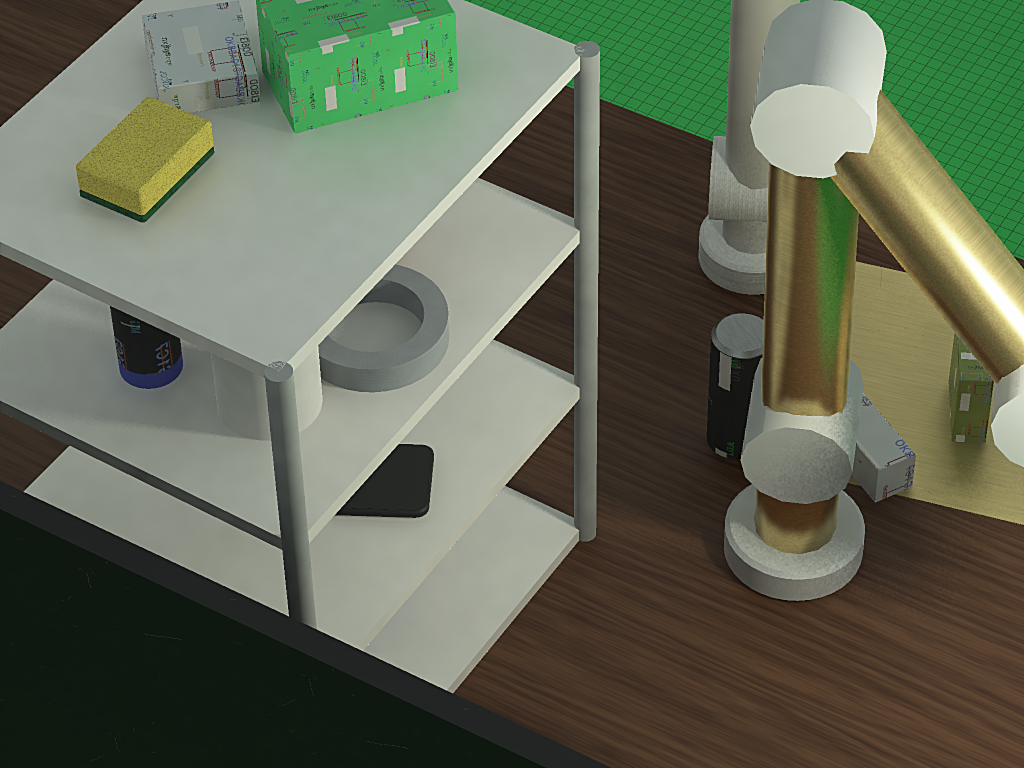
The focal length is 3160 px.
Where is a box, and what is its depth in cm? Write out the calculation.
Position in the image: (355, 56)
Edge pixels: (262, 67), (456, 60)
Apparent size = √((456 − 262)² + (67 − 60)²) = 194 px
True size ≈ 14.0 cm
Distance = focal length × true size ÷ apparent size = 3160 × 14.0 ÷ 194 = 228.0 cm
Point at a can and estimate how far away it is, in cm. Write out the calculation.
Position in the image: (732, 381)
Edge pixels: (709, 385), (751, 387)
Apparent size = √((751 − 709)² + (387 − 385)²) = 42 px
True size ≈ 3.7 cm
Distance = focal length × true size ÷ apparent size = 3160 × 3.7 ÷ 42 = 278.4 cm
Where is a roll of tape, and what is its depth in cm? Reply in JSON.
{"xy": [402, 357], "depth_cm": 229.0}
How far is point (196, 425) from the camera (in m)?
2.279
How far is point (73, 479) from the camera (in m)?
2.478
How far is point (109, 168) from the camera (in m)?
2.168
